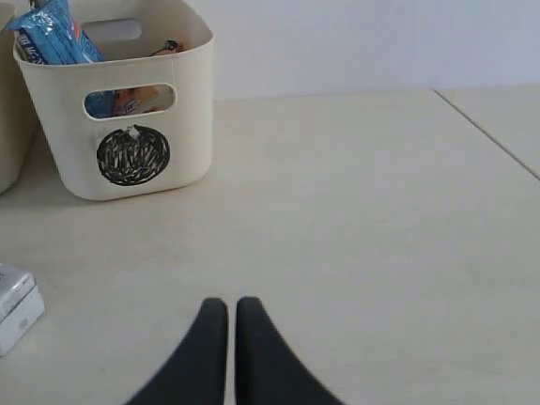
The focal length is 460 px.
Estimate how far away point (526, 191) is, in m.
0.47
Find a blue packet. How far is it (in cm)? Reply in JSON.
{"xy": [50, 38], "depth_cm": 41.8}
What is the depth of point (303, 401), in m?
0.07
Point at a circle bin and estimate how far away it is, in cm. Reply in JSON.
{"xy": [162, 146], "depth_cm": 44.2}
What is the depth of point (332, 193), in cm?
47.3
